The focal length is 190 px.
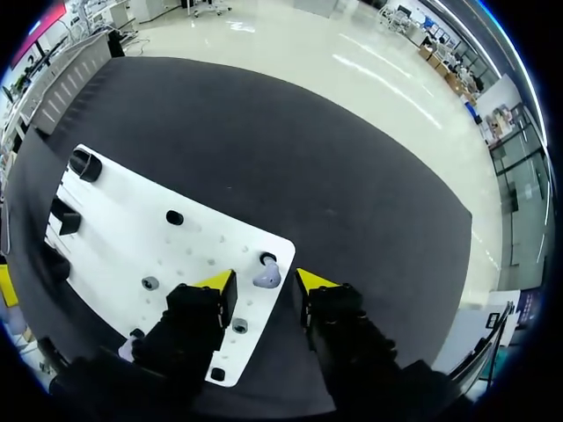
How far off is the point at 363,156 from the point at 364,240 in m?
0.093

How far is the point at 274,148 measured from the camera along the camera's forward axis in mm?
172

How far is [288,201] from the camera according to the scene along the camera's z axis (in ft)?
0.528

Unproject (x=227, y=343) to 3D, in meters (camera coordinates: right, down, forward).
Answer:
(-0.036, 0.115, 0.120)

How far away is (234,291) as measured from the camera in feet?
0.360

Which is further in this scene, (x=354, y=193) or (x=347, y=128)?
(x=347, y=128)

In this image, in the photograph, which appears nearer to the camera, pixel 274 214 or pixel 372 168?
pixel 274 214

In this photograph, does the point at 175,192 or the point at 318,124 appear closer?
the point at 175,192

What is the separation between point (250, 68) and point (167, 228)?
22.0cm

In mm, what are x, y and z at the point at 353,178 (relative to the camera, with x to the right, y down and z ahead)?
(84, -28, 177)

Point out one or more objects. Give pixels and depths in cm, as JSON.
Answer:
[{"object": "lavender earbud", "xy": [266, 273], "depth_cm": 10.9}]

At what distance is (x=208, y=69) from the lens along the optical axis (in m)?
0.190

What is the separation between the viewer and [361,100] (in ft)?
0.709

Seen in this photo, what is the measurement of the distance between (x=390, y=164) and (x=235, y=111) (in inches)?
7.53

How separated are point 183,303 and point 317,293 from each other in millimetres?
72

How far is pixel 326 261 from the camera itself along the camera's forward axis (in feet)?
0.504

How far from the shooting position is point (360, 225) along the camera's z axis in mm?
166

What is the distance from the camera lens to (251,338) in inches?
4.88
